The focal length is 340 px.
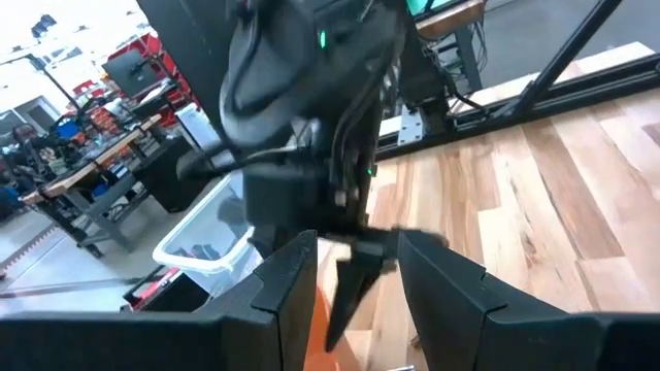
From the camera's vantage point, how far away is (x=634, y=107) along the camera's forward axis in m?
0.496

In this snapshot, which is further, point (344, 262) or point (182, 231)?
point (182, 231)

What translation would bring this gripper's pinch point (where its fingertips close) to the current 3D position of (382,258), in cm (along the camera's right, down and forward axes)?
(2.3, 2.8, 11.5)

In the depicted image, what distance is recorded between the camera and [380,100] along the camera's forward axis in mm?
233

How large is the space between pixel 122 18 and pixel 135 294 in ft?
13.924

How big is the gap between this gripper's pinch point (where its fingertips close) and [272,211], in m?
0.114

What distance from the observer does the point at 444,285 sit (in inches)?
2.91

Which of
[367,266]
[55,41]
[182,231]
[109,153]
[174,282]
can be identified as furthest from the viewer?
[55,41]

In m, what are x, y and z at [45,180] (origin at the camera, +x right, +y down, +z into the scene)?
(-2.674, -0.071, 3.082)

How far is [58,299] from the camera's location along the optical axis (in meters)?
3.041

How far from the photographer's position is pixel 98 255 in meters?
3.475

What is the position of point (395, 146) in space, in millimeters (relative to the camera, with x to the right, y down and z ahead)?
(129, -85, 684)

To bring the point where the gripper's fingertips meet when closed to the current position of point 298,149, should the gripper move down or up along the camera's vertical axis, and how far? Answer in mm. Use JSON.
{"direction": "up", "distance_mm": 44}

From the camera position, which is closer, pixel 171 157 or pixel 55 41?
pixel 171 157

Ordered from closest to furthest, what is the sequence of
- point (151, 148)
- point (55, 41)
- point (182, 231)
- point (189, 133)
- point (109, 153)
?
point (182, 231) < point (189, 133) < point (109, 153) < point (151, 148) < point (55, 41)

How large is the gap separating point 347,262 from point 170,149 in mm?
3673

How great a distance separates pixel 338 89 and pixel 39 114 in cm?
482.4

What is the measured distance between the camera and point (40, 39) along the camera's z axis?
4.003 m

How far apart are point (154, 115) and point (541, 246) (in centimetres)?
406.1

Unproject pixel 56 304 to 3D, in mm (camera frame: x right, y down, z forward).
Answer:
(-2479, 1043, 2964)

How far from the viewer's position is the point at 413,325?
381 millimetres

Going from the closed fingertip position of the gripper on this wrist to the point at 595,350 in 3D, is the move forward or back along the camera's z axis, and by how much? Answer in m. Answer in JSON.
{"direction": "back", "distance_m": 0.071}

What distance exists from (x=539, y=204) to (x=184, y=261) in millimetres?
463

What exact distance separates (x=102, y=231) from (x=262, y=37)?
12.599 ft

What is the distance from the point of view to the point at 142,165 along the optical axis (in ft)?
10.927

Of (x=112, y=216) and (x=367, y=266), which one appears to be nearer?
(x=367, y=266)

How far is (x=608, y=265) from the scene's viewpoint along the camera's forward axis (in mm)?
336
